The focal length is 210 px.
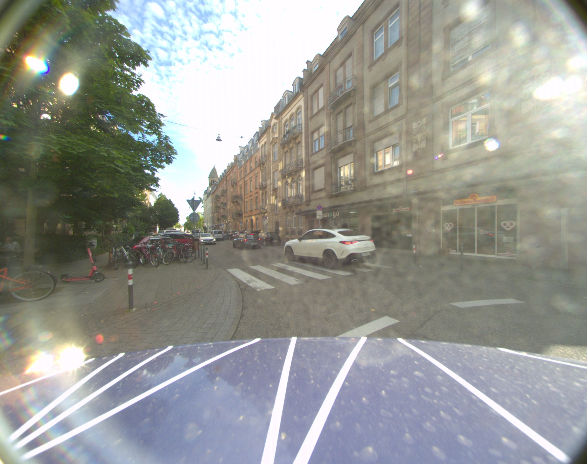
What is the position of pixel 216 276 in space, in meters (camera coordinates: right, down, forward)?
(-3.04, 1.63, 8.00)

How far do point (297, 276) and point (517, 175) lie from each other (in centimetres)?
894

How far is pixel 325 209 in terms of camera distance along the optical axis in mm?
15795

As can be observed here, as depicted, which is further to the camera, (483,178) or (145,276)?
(483,178)

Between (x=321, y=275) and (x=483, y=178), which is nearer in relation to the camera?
(x=321, y=275)

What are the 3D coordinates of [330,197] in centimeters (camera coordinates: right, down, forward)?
(290, -302, 1694)

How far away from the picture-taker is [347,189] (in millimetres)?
15015

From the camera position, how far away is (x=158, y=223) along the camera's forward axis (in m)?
63.4

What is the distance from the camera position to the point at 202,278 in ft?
24.9

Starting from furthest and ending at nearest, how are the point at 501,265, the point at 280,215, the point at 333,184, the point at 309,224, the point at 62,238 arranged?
the point at 280,215
the point at 309,224
the point at 333,184
the point at 62,238
the point at 501,265

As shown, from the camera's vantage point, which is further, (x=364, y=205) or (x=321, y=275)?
(x=364, y=205)

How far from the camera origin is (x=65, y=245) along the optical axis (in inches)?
404

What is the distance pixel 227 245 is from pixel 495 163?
23.0 m

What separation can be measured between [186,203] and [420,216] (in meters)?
12.9

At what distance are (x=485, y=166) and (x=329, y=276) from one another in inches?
311

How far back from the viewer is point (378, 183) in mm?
13089

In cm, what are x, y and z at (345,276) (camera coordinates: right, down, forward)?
(181, 148, 732)

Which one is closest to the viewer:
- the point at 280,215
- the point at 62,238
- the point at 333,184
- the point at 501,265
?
the point at 501,265

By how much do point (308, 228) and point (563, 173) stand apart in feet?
51.0

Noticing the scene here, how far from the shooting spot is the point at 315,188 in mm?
19458

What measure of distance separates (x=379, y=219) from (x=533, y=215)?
6.40 metres

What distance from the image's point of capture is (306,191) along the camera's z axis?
66.6 feet

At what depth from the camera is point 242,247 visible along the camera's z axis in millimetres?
17607
